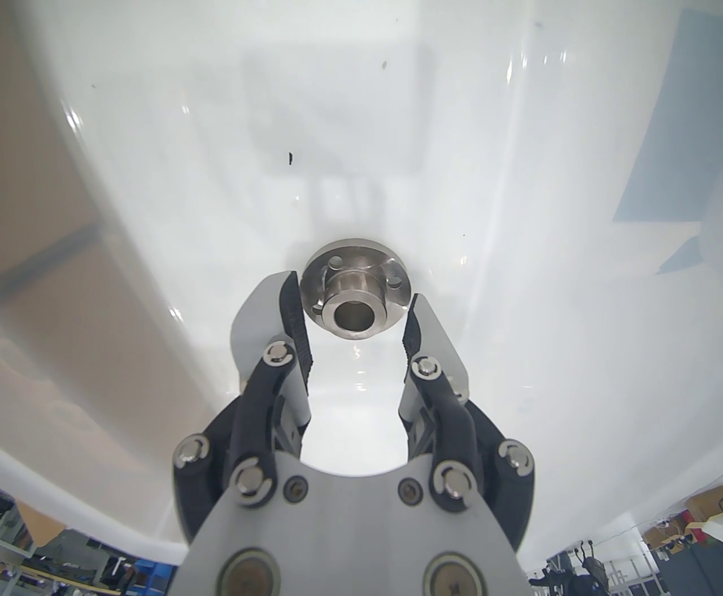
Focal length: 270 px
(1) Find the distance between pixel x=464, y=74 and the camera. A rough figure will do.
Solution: Roughly 4in
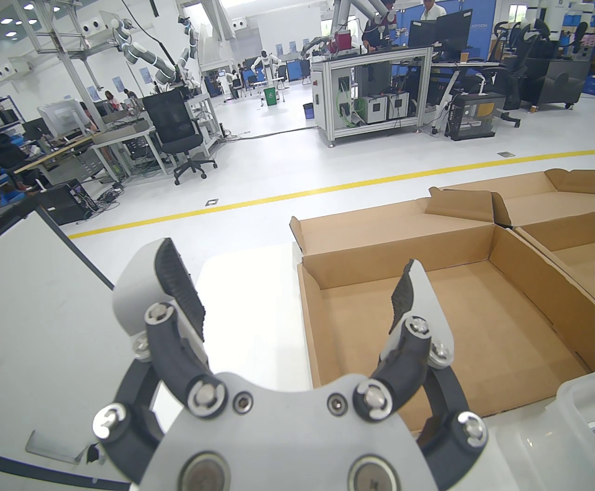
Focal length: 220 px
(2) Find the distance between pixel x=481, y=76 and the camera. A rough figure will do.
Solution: Roughly 91in
